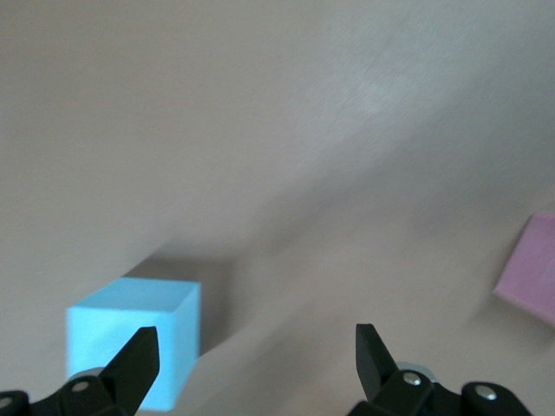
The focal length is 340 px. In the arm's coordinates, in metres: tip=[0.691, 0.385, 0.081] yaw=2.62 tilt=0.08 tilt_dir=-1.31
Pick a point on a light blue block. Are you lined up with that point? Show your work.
Light blue block: at (104, 334)
Going straight down, the gripper lands at: (270, 283)
Error right in the picture ~ -0.091 m
Error up in the picture ~ -0.012 m
Picture right, in the arm's axes = (cos(yaw), sin(yaw)) = (cos(2.62), sin(2.62)) = (-0.867, 0.498)
Picture up, in the arm's axes = (-sin(yaw), cos(yaw)) = (-0.498, -0.867)
Move = error right * picture right + error up * picture up = -0.091 * (-0.867, 0.498) + (-0.012) * (-0.498, -0.867) = (0.085, -0.035) m
New position = tip + move = (0.691, 0.385) + (0.085, -0.035) = (0.776, 0.350) m
Length of the move = sqrt(0.085**2 + (-0.035)**2) = 0.092 m
Lined up (within 0.02 m)? 0.092 >= 0.02, so no
